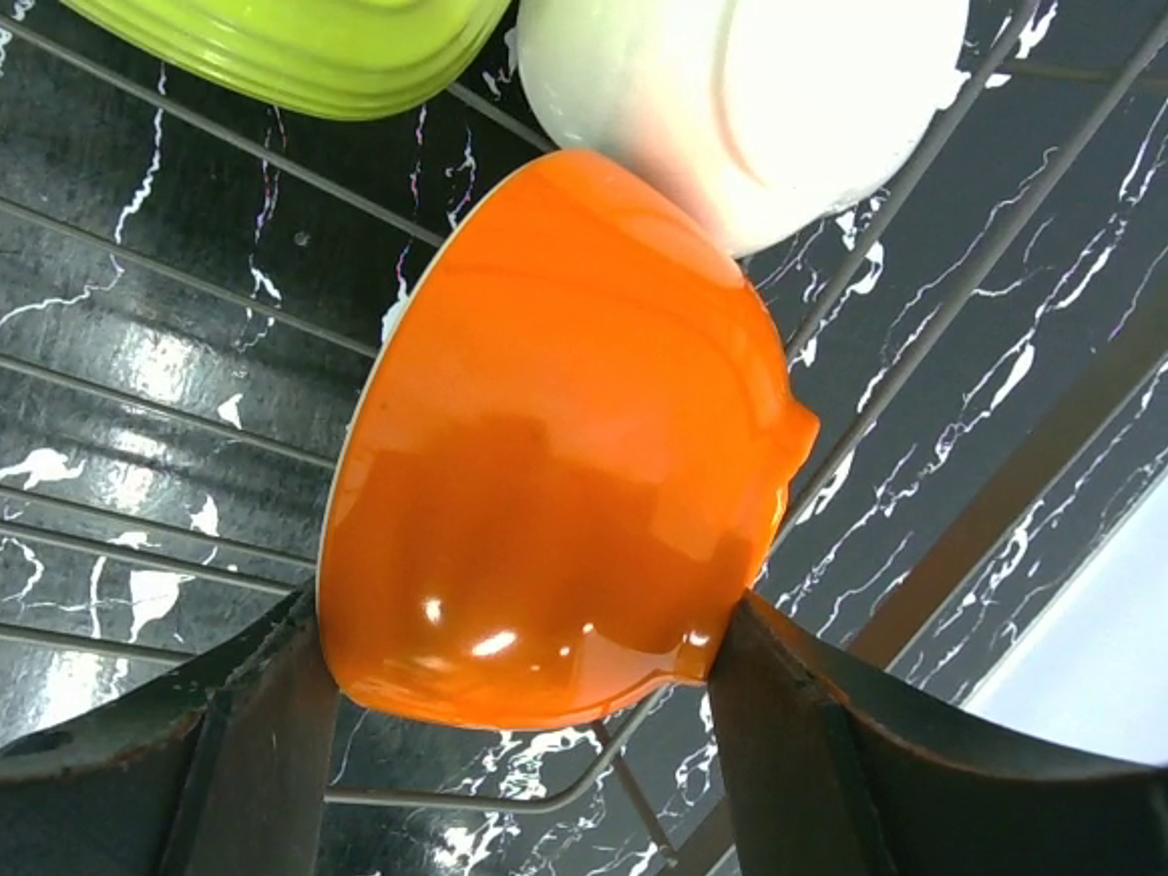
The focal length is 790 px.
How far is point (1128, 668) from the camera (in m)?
0.451
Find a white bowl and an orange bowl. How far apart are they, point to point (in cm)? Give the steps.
White bowl: pixel (750, 91), depth ~ 14.0 cm
Orange bowl: pixel (559, 445), depth ~ 10.8 cm
Offset across the image ~ 7.4 cm
Depth offset = 14.0 - 10.8 = 3.2 cm
Straight-line distance = sqrt(offset across the image**2 + depth offset**2) = sqrt(7.4**2 + 3.2**2) = 8.1 cm
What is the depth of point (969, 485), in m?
0.334
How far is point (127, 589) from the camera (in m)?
0.222
